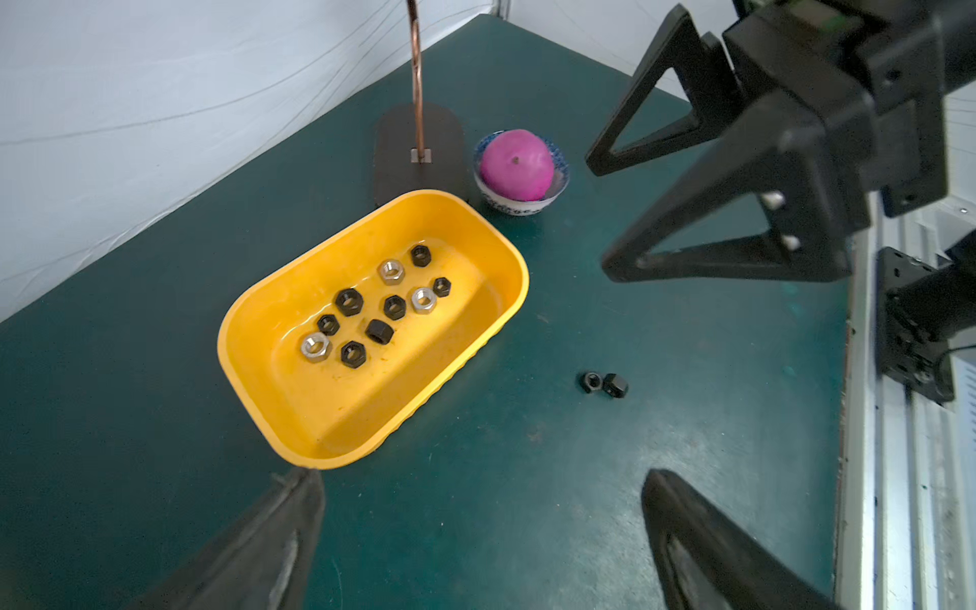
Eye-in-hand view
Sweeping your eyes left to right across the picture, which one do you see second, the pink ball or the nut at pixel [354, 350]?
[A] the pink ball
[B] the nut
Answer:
[A]
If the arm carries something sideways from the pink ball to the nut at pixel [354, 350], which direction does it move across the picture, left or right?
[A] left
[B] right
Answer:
[A]
